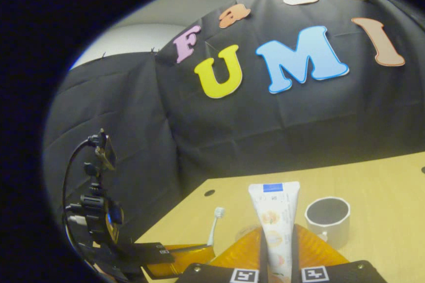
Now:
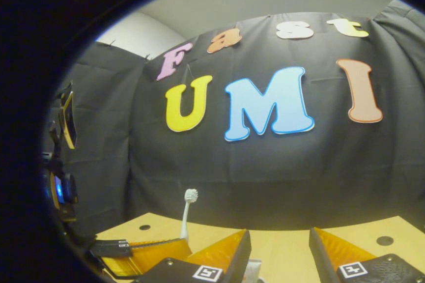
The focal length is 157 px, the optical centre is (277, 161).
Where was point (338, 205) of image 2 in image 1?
[383, 140]
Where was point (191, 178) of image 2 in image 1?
[244, 133]
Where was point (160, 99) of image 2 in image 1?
[190, 76]
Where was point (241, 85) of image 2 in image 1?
[271, 46]
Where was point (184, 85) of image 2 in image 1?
[211, 58]
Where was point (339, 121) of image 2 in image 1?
[369, 65]
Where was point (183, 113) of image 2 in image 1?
[220, 81]
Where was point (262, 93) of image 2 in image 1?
[294, 49]
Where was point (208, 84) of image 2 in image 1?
[236, 52]
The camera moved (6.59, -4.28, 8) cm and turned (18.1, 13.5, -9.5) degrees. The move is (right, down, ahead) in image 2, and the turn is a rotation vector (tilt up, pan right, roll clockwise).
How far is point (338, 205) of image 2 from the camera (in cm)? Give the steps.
In image 1: (383, 140)
Lens distortion: too large to triangulate
Depth ≈ 55.0 cm
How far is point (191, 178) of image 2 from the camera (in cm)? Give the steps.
In image 1: (244, 133)
Lens distortion: too large to triangulate
Depth ≈ 62.7 cm
